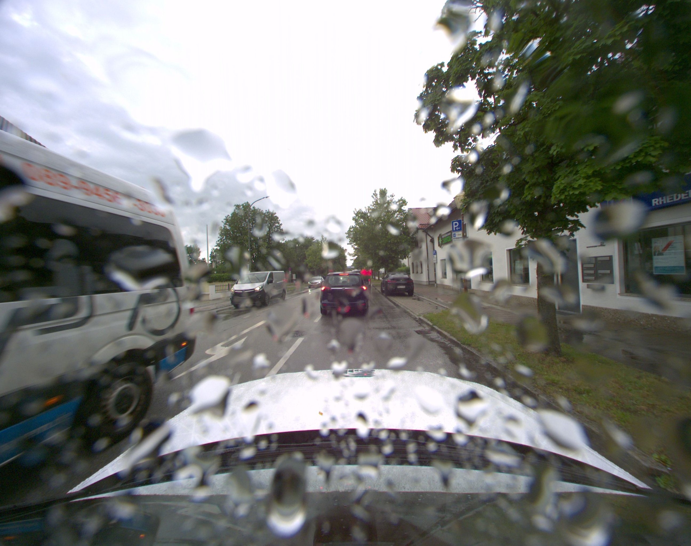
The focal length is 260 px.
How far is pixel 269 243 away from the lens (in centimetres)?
3336

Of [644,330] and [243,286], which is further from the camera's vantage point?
[243,286]

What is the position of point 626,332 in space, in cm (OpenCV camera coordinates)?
(629, 137, 589)

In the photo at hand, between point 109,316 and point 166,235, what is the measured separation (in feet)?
4.15

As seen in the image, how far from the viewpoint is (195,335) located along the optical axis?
3.45 m

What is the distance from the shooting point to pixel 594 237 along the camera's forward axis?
7411 mm

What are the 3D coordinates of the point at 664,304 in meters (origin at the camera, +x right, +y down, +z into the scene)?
(7.00, 0.73, 5.75)

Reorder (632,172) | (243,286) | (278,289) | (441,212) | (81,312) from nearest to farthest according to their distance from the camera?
(81,312), (632,172), (441,212), (243,286), (278,289)

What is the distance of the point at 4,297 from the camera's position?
166cm

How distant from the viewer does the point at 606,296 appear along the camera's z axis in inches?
281

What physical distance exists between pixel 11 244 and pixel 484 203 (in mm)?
6497

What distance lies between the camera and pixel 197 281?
3621 millimetres

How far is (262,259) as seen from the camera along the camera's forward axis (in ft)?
104

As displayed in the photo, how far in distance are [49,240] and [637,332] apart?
9680 millimetres

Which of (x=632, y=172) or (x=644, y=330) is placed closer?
(x=632, y=172)

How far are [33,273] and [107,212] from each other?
0.87 metres

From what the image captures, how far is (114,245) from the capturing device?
2611mm

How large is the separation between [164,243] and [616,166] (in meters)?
5.18

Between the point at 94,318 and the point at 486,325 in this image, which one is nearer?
the point at 94,318

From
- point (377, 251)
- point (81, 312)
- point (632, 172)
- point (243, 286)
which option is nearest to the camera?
point (81, 312)

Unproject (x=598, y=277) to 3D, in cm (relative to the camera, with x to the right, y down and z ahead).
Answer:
(704, 16, 734)

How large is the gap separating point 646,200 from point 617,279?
2.04 m

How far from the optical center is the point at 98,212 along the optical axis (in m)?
2.42
